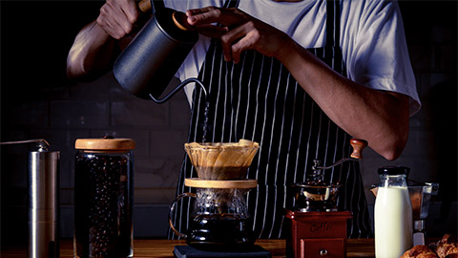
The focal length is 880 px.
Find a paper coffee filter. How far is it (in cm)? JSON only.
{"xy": [221, 159], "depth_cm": 135.5}
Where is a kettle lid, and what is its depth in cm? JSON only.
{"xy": [176, 26], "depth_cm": 155.5}
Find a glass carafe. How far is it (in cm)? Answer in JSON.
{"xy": [218, 219], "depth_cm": 137.0}
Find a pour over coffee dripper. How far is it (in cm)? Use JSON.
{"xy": [218, 196], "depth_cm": 137.7}
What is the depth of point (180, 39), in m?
1.551
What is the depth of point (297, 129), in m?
1.871
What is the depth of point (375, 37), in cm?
185.0
